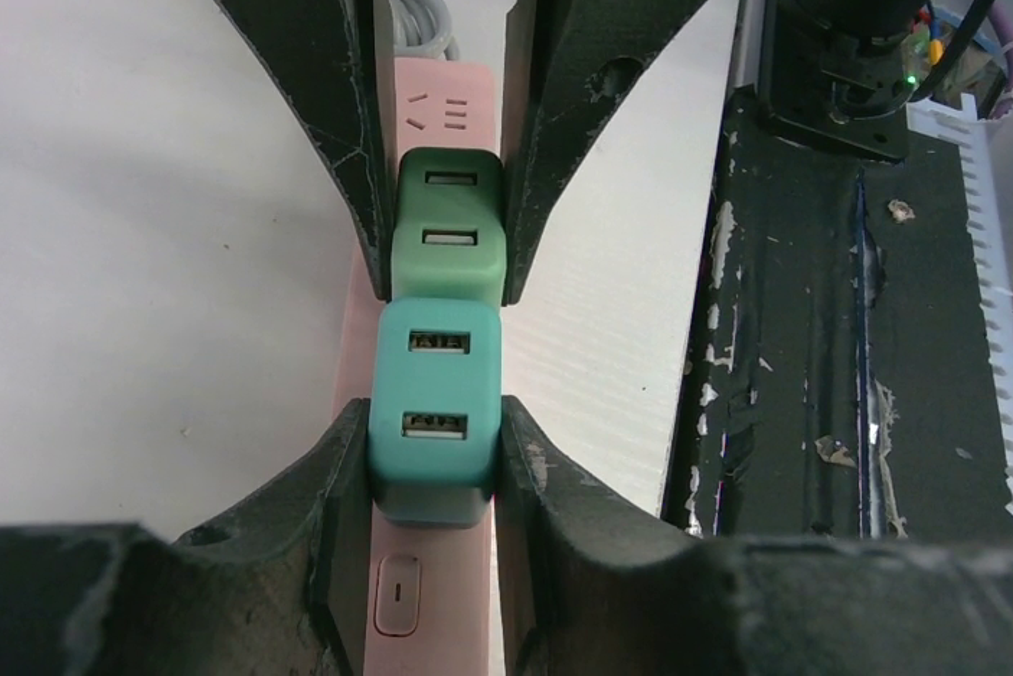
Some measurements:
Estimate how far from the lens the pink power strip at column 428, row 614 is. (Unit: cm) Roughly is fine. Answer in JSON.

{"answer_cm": 14}

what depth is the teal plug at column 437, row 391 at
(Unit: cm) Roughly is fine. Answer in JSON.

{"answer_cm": 12}

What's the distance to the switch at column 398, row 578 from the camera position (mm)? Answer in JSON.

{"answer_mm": 146}

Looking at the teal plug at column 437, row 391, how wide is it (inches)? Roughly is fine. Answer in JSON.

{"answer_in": 1}

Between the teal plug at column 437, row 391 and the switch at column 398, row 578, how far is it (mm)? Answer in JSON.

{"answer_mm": 53}

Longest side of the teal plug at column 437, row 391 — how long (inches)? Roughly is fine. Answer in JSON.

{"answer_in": 2}

